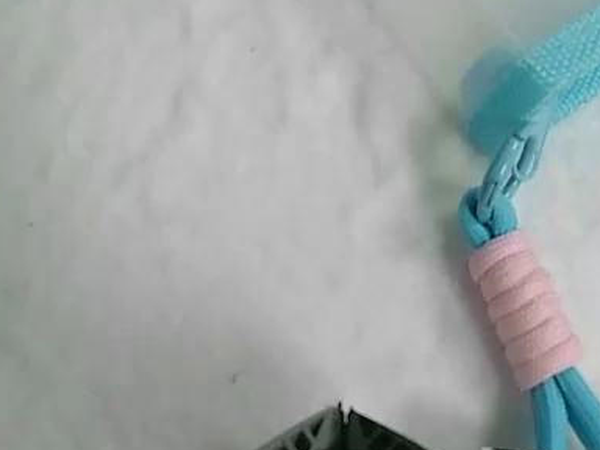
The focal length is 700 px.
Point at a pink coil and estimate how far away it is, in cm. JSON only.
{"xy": [527, 314], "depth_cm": 15.7}
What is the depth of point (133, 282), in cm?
15.9
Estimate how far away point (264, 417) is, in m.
0.157
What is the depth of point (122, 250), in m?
0.160
